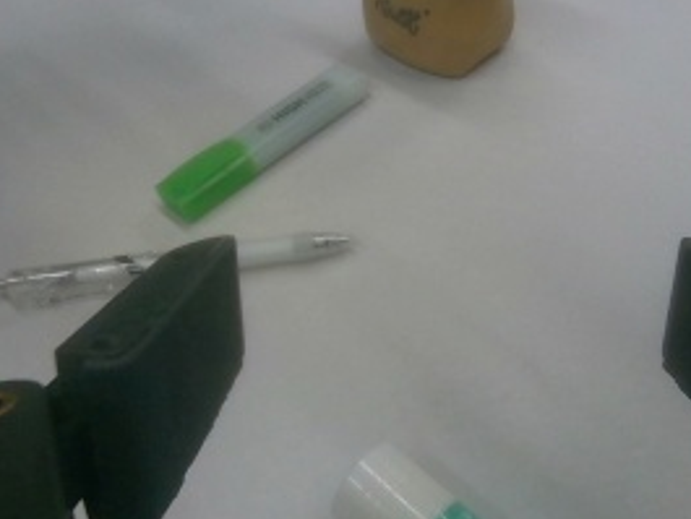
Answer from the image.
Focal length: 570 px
Depth reading at the pen at pixel (43, 285)? 22.5 cm
What would the highlighter at pixel (228, 168) measure tip to tip? 11.9 cm
is the highlighter at pixel (228, 168) thinner than 4.8 cm across
Yes or no? yes
